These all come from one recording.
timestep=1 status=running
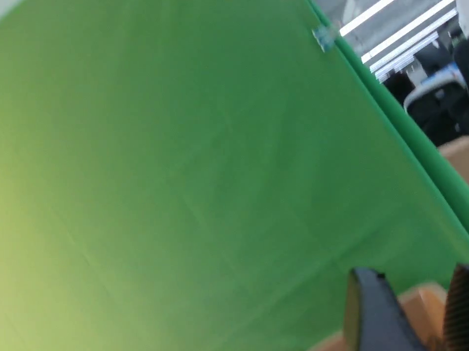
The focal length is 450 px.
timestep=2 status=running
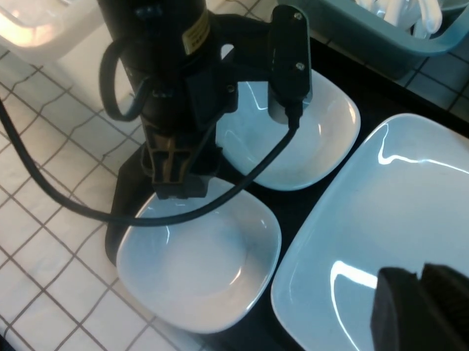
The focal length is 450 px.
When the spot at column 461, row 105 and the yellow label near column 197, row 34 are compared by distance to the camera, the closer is the yellow label near column 197, row 34.
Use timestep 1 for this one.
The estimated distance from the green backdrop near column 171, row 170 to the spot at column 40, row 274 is 28cm.
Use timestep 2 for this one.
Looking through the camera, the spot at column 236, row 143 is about 43cm away.
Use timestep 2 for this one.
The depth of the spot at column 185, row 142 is 30cm.
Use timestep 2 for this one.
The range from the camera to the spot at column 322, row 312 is 36cm.
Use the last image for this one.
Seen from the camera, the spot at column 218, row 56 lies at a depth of 29cm.
